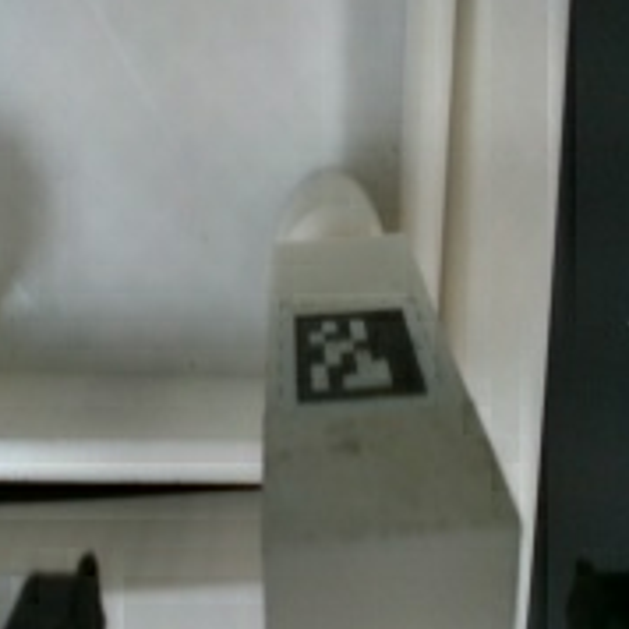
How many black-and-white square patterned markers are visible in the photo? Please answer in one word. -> One
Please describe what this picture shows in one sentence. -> The picture shows a pale, block-like post bearing a black-and-white square marker, set against a whitish framed surface, with dark gripper tips at the lower edges.
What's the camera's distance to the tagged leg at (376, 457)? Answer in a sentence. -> The depth is 0.076 m.
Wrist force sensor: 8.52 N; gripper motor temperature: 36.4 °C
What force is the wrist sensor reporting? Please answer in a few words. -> 8.52 N
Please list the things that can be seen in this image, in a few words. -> Pale block-like post, patterned marker, white frame, dark gripper tips
